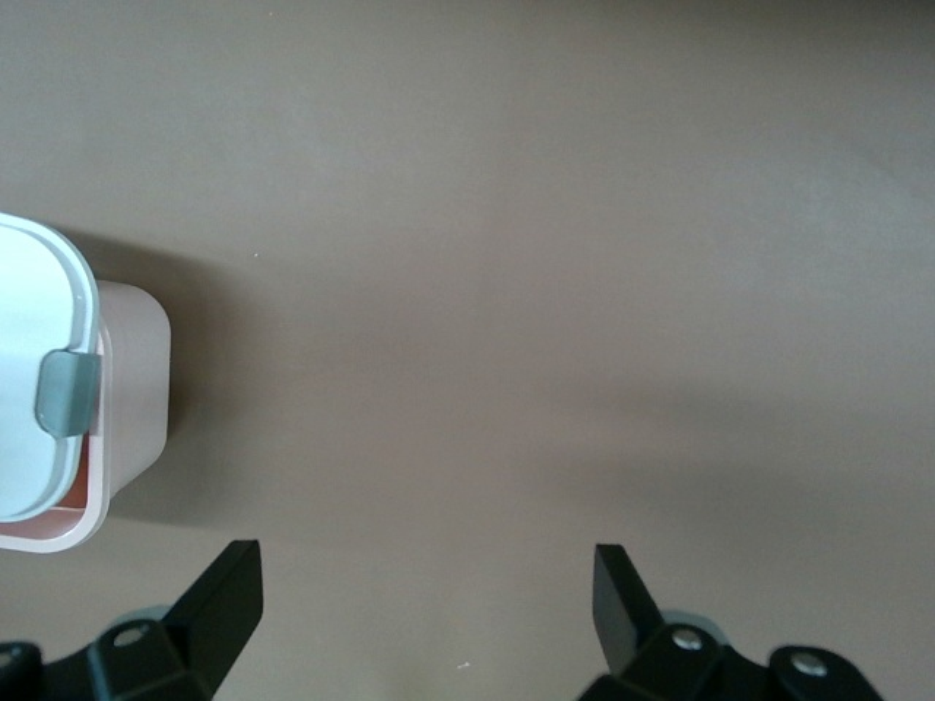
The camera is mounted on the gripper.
To bring the tool in line with the lid seen at (50, 365), nudge it left.
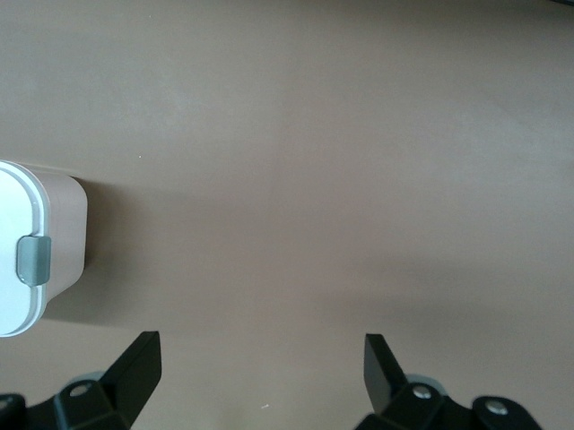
To bring the tool in line with the lid seen at (24, 206), nudge it left.
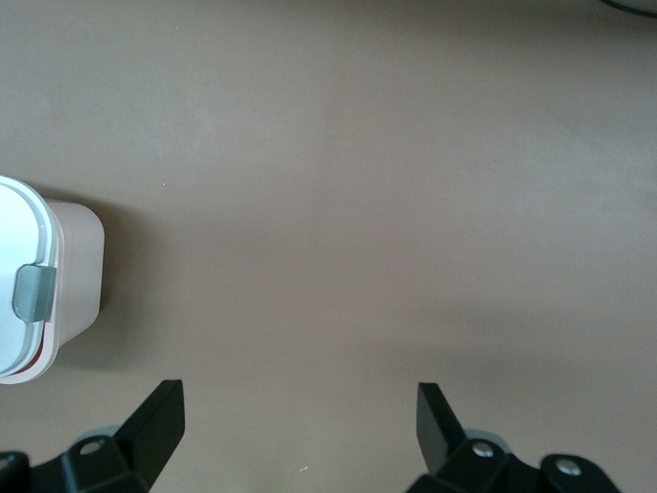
To bring the tool in line with the lid seen at (28, 233), nudge it left.
